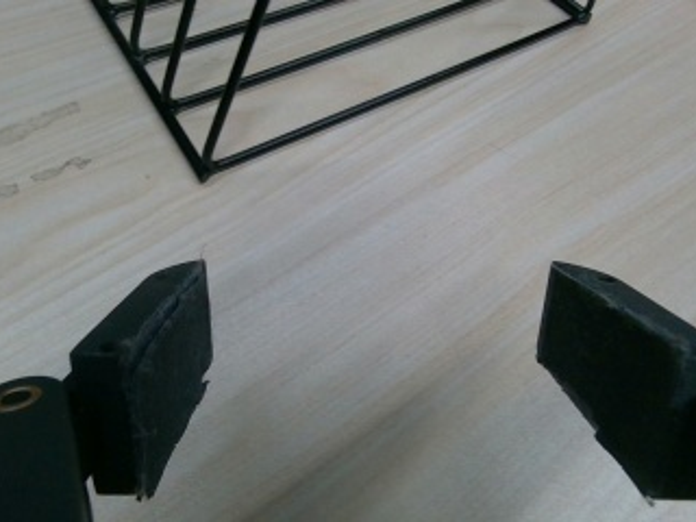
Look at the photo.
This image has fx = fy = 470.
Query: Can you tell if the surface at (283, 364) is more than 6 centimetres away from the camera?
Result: yes
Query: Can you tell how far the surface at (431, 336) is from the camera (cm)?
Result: The surface at (431, 336) appears at a camera distance of 14.0 centimetres.
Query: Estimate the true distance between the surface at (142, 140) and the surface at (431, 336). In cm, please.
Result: The segment joining the surface at (142, 140) and the surface at (431, 336) has a length of 12.0 centimetres.
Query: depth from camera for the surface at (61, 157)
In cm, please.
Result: In camera coordinates, the surface at (61, 157) has a depth of 15.9 centimetres.
